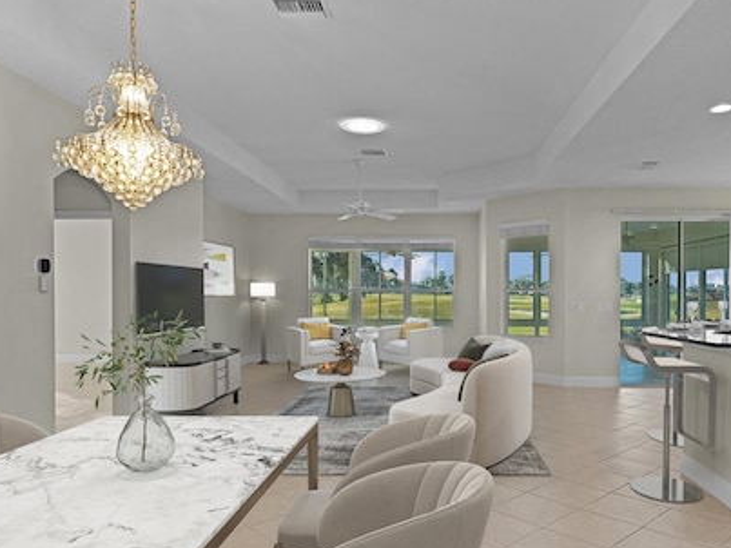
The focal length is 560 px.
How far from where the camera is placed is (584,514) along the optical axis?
9.89 ft

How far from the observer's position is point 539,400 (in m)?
6.28

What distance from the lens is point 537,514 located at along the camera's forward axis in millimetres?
3044

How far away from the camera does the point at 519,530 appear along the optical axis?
2.85 meters

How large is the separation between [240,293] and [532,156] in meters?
5.33

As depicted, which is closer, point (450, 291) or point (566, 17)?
point (566, 17)

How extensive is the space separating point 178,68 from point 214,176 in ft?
8.54

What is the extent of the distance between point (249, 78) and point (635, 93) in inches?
108

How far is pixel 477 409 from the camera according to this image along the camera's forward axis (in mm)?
3749

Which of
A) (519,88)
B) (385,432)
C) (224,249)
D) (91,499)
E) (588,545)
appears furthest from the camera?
(224,249)

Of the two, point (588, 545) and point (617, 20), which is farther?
point (617, 20)

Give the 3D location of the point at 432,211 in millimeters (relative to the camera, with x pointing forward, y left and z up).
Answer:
(9348, -1154, 1035)

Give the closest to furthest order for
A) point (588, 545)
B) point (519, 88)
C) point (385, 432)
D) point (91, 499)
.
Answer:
point (91, 499), point (385, 432), point (588, 545), point (519, 88)

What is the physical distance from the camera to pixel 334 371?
5.58 m

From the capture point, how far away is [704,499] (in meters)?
3.14

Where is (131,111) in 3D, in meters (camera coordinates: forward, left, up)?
(2.67, 1.01, 0.71)

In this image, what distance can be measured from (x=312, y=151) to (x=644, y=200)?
4320 millimetres

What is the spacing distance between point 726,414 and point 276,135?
466cm

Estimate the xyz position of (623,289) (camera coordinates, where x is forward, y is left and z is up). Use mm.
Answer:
(7191, -3486, -204)

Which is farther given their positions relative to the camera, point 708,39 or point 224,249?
point 224,249

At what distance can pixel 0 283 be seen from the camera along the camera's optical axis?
3.58m

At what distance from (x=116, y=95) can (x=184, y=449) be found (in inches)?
63.7

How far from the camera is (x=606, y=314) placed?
279 inches
